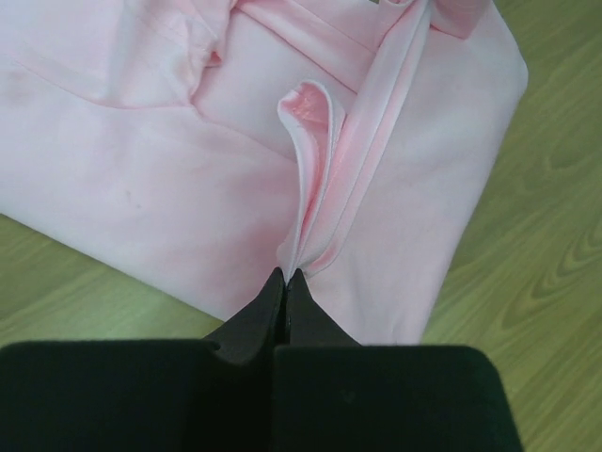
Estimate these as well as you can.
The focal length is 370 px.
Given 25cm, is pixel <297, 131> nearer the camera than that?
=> Yes.
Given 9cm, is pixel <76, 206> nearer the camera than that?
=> No.
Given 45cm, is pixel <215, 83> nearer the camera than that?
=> Yes.
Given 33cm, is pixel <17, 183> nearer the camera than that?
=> Yes.
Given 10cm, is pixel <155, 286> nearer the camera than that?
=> No.
